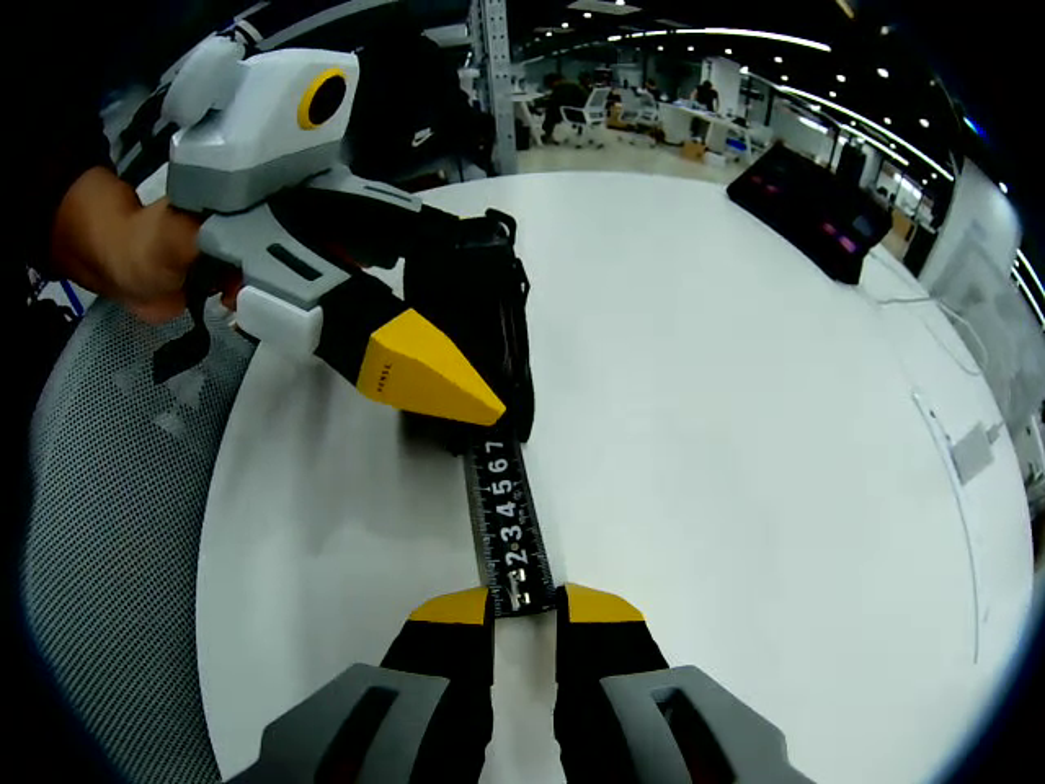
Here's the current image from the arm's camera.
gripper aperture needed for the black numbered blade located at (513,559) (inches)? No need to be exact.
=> It's about 1 in across.
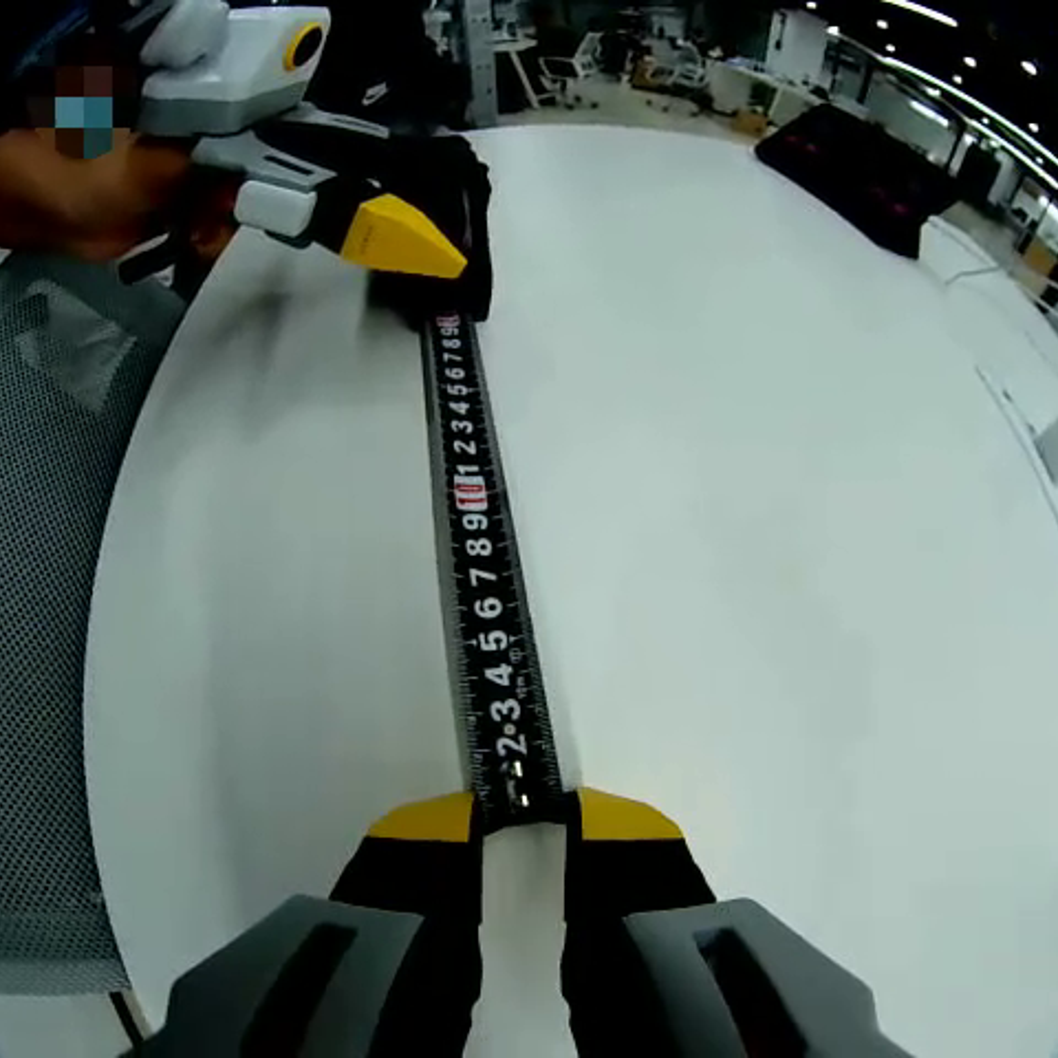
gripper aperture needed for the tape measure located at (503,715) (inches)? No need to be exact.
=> It's about 1 in across.
